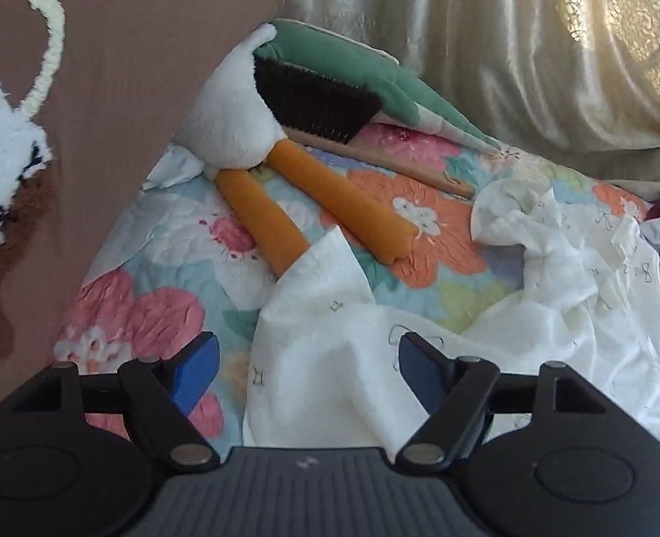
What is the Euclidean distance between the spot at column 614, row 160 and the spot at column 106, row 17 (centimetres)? 89.6 centimetres.
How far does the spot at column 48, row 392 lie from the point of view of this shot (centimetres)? 7.5 centimetres.
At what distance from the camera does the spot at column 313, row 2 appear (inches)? 25.7 inches.
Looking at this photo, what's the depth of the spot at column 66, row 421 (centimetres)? 6.2 centimetres.
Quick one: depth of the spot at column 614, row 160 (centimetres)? 66.7 centimetres.
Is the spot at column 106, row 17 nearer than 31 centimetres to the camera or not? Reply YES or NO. YES.
